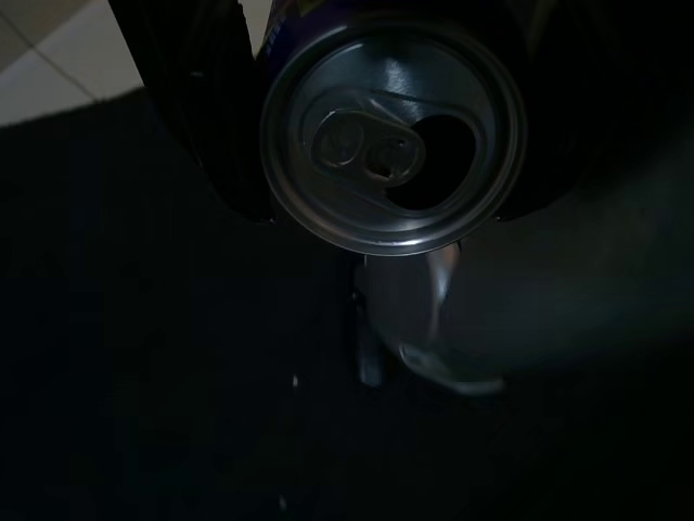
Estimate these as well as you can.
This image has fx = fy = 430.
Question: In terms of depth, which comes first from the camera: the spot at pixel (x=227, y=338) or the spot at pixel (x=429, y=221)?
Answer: The spot at pixel (x=429, y=221)

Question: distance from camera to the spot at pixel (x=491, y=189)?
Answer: ~8.8 centimetres

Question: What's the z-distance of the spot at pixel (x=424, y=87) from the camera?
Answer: ~7.5 centimetres

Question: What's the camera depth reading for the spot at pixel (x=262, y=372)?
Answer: ~53.4 centimetres

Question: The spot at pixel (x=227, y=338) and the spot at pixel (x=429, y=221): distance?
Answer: ~48.2 centimetres

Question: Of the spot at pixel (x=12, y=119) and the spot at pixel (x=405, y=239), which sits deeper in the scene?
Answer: The spot at pixel (x=12, y=119)

